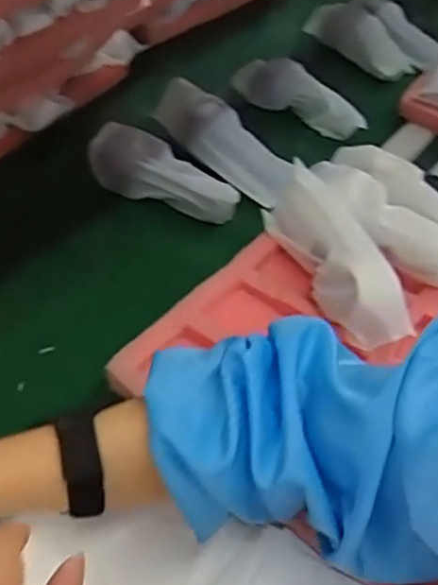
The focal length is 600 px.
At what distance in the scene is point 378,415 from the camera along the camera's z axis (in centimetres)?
31.8

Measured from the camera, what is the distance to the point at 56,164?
778mm

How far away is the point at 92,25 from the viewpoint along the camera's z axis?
74.5 centimetres

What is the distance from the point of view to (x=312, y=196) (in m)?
0.589

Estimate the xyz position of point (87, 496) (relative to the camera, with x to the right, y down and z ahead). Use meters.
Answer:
(-0.079, 0.123, 0.359)

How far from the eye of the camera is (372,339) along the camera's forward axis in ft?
1.705

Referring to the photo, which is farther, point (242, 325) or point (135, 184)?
point (135, 184)

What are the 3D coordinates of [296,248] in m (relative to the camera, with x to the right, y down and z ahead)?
(0.076, -0.043, 0.596)

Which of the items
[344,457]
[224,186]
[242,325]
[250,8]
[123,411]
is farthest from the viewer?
[250,8]

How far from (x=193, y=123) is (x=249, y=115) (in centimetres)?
15.0

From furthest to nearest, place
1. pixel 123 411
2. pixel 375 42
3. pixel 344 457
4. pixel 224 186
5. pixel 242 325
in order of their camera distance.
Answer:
pixel 375 42 > pixel 224 186 > pixel 242 325 > pixel 123 411 > pixel 344 457

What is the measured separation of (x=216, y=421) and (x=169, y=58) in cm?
78.5

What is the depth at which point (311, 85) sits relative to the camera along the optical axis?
81.5cm

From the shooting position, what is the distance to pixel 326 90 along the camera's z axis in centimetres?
80.6

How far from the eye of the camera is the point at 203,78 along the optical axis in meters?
1.050

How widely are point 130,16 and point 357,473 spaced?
2.506ft

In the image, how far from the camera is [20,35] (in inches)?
24.37

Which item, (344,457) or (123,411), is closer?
(344,457)

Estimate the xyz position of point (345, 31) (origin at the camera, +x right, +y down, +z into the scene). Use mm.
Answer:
(205, -421, 990)

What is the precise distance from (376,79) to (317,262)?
494 mm

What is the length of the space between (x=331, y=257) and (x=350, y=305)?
58 millimetres

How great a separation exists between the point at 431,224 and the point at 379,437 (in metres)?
0.328

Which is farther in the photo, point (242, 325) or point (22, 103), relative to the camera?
point (22, 103)
